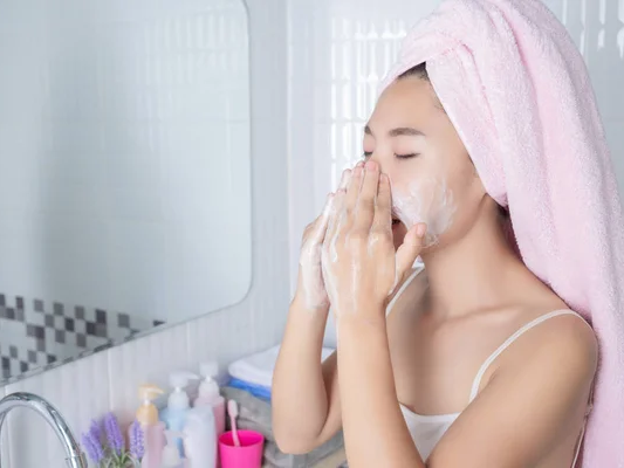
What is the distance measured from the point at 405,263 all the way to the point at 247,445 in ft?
2.41

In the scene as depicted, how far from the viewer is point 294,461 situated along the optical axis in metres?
1.44

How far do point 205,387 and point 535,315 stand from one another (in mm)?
761

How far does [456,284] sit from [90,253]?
0.65 metres

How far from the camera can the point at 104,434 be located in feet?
4.26

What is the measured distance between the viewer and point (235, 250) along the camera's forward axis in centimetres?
170

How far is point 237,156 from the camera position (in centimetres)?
168

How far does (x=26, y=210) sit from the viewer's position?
3.86ft

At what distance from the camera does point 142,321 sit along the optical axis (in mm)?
1440

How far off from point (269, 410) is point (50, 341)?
0.47m

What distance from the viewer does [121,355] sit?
137cm

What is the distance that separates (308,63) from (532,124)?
968mm

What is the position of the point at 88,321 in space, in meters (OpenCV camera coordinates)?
(-0.39, 0.15, 1.30)

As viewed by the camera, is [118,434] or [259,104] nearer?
[118,434]

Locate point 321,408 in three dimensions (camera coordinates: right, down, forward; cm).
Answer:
(1, 25, 109)

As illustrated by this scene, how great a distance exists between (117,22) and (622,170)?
989 millimetres

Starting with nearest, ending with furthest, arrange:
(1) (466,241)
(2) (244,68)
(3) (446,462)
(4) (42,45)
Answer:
1. (3) (446,462)
2. (1) (466,241)
3. (4) (42,45)
4. (2) (244,68)

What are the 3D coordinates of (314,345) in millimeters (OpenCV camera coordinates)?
(3, 157, 1064)

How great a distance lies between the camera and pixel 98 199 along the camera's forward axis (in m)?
1.33

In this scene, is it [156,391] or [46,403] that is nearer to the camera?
[46,403]

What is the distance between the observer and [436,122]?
3.11ft

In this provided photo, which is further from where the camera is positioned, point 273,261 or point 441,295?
point 273,261

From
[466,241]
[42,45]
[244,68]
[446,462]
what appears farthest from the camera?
[244,68]
